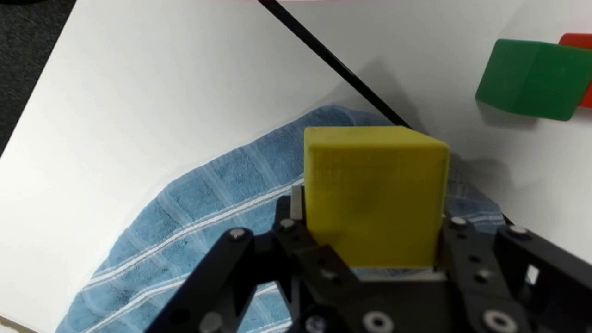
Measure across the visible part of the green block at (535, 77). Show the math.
Real size ≈ 5.1 cm
Endpoints: (529, 115), (541, 42)
Size in pixels = √((541 - 529)² + (115 - 42)²) = 74 px
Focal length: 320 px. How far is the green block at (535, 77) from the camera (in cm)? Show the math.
Depth = focal length × real size / size in pixels = 320 × 5.1 / 74 = 22.1 cm
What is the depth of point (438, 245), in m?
0.126
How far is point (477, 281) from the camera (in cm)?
8.7
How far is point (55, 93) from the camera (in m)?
0.278
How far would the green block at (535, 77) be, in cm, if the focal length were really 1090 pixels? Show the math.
Depth = focal length × real size / size in pixels = 1090 × 5.1 / 74 = 75.1 cm
